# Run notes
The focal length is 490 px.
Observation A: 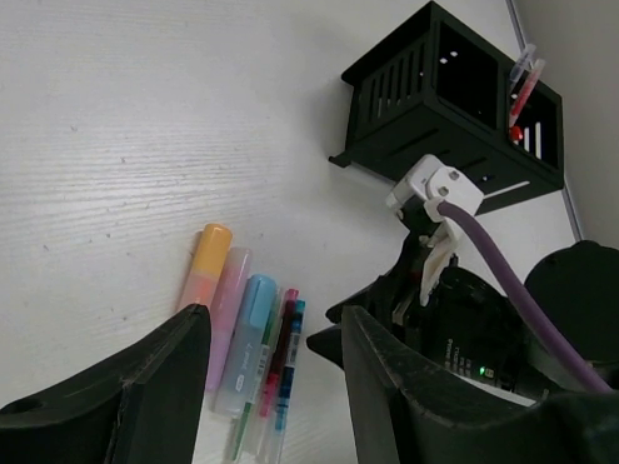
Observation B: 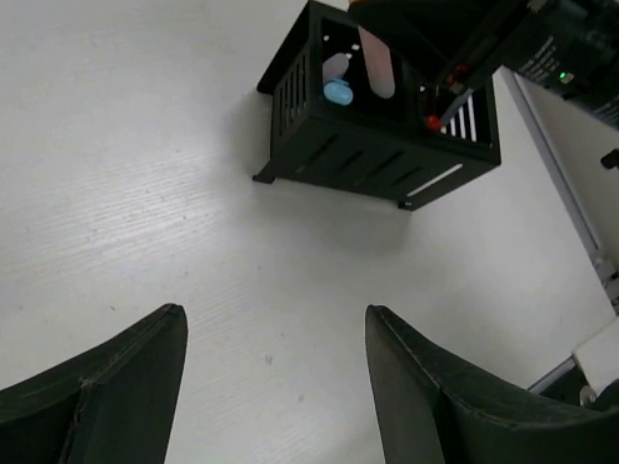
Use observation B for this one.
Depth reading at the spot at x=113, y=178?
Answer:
16.3 inches
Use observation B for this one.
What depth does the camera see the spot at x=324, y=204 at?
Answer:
19.6 inches
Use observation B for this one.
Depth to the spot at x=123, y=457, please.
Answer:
3.6 inches
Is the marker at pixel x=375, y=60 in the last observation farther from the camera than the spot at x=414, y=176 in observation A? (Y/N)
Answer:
Y
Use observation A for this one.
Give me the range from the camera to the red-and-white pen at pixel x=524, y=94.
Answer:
18.4 inches
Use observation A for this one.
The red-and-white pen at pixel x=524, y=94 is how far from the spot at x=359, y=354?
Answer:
17.1 inches
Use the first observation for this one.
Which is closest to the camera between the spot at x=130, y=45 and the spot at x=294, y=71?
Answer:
the spot at x=130, y=45
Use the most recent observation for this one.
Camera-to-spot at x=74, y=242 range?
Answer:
15.2 inches
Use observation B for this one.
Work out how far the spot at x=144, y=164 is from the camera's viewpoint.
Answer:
16.9 inches
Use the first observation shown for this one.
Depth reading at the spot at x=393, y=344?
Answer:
4.2 inches
